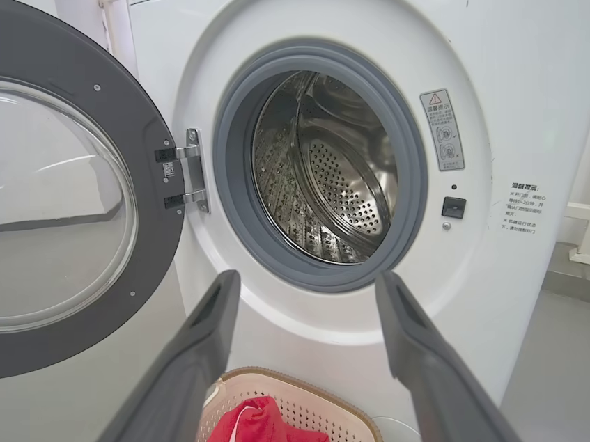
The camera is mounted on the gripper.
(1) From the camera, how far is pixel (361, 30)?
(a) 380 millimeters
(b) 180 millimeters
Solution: a
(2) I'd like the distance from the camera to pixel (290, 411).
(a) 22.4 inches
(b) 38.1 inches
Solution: a
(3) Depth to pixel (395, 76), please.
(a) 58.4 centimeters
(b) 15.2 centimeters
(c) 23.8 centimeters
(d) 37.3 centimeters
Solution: d
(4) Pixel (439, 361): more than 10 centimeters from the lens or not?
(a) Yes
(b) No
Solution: b
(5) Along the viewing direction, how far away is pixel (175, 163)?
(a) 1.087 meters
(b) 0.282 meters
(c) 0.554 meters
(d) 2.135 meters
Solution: c
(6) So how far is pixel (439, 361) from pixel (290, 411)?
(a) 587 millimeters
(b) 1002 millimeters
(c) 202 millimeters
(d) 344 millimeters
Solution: a
